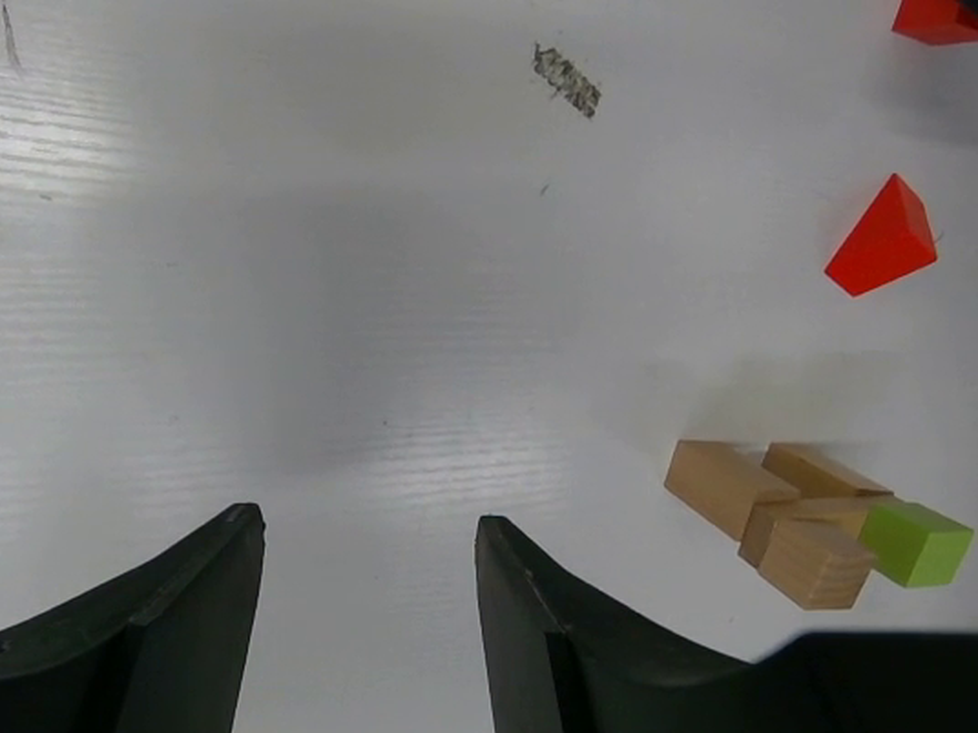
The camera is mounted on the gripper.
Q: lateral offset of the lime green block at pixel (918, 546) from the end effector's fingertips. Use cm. right: 20.5
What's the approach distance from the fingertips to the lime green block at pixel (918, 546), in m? 0.061
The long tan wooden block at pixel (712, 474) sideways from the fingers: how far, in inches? right: 5.6
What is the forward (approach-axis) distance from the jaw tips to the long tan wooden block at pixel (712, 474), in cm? 10.4
